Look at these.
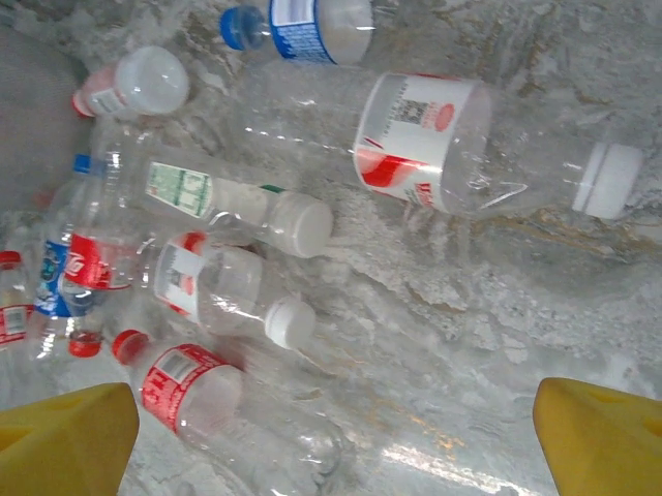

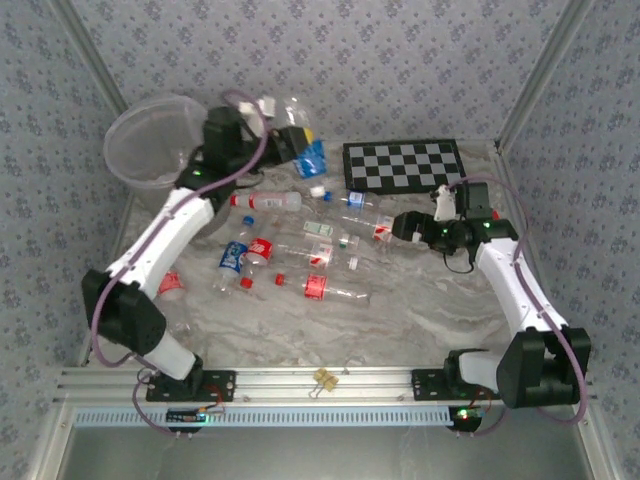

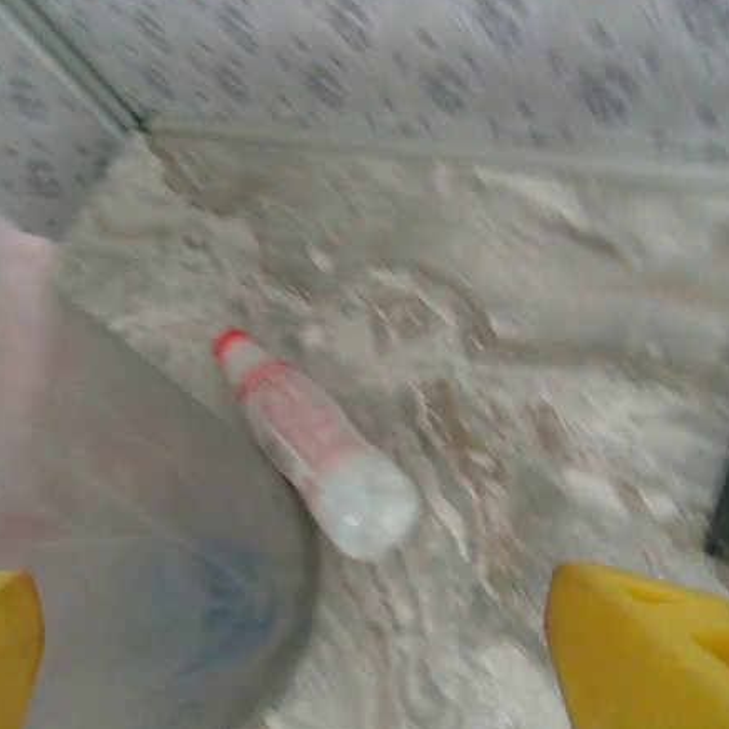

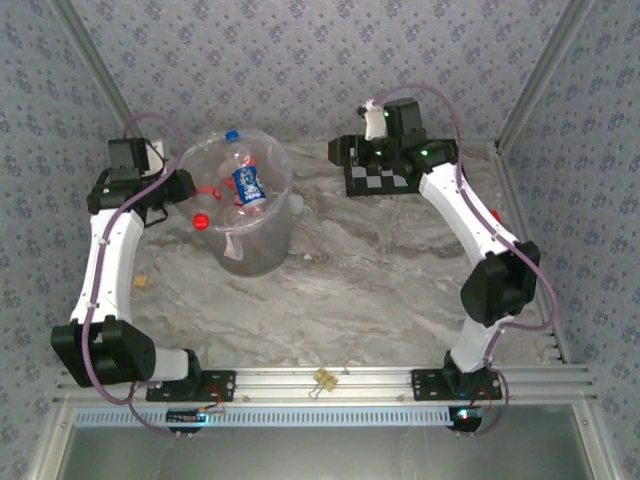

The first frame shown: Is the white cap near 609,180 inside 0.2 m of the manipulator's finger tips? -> Yes
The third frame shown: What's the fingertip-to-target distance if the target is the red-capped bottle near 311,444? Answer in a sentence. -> From the fingertips, the distance to the red-capped bottle near 311,444 comes to 0.281 m.
